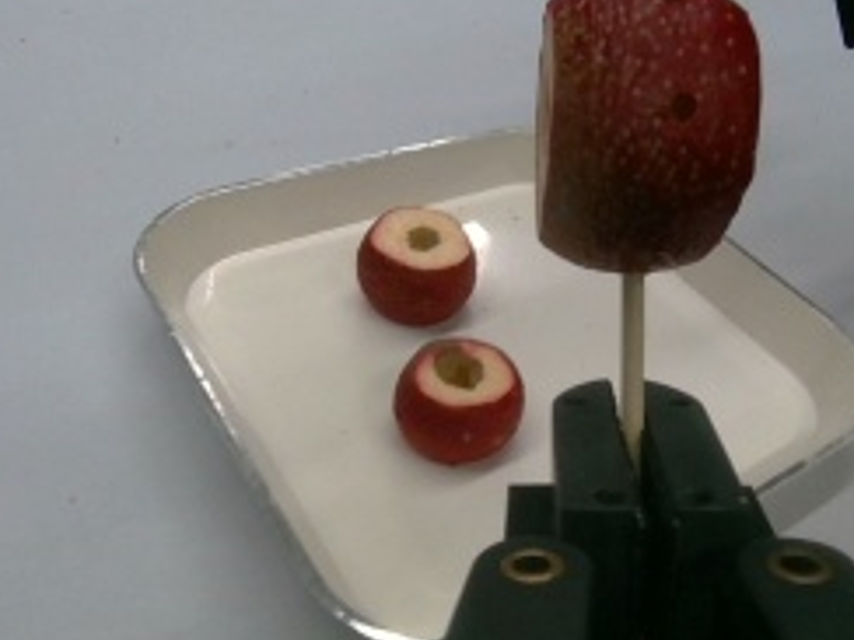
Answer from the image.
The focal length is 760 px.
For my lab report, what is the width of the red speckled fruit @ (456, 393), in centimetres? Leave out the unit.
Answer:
2.8
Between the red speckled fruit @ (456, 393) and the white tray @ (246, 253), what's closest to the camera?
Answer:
red speckled fruit
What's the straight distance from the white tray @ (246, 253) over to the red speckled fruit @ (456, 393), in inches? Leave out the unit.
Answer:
3.6
